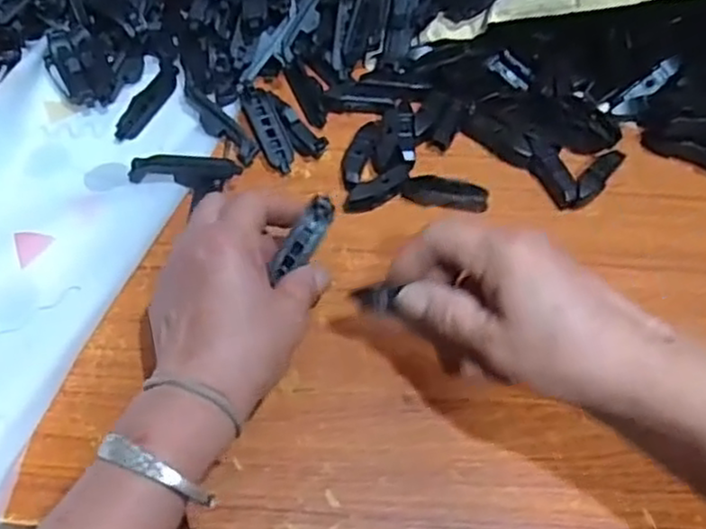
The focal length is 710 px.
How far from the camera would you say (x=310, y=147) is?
0.479 metres

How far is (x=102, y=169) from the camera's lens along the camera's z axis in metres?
0.468

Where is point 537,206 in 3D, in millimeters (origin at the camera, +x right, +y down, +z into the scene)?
(118, -38, 480)

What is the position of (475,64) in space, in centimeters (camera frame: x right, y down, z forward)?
(8.6, -14.3, 51.7)

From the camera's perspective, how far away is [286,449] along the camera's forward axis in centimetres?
38.7

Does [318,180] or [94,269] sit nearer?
[94,269]

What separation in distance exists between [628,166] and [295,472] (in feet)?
0.990

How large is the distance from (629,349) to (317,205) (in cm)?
18.4

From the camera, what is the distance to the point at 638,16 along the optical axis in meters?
0.499

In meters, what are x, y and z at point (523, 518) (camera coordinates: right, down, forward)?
(0.086, 0.130, 0.380)

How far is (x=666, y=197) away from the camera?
0.495 meters

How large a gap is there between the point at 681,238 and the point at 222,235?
296 millimetres

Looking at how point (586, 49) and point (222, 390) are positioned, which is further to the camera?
point (586, 49)

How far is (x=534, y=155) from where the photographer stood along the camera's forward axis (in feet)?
1.603

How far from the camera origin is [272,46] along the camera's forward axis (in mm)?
505

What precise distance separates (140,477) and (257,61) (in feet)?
1.038

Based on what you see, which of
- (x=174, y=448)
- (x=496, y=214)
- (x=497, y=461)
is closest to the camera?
(x=174, y=448)

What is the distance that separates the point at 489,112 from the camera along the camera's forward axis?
511 mm

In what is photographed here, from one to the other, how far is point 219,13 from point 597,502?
39.0 cm

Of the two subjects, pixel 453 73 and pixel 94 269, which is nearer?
pixel 94 269

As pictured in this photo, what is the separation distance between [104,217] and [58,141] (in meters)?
0.086

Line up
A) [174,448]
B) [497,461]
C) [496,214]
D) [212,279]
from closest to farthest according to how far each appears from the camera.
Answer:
1. [174,448]
2. [212,279]
3. [497,461]
4. [496,214]

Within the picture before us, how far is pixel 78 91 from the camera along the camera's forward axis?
491 millimetres
